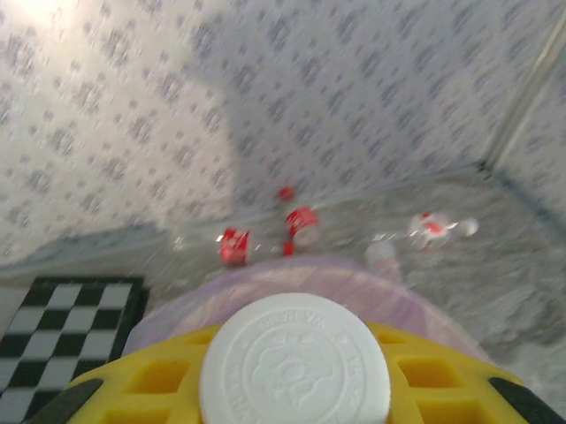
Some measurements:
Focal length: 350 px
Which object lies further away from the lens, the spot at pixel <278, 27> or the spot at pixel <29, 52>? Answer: The spot at pixel <278, 27>, by depth.
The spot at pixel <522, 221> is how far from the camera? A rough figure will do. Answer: Estimated at 77 centimeters.
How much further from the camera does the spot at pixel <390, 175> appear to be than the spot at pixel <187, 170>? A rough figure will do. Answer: Around 22 centimeters, I think.
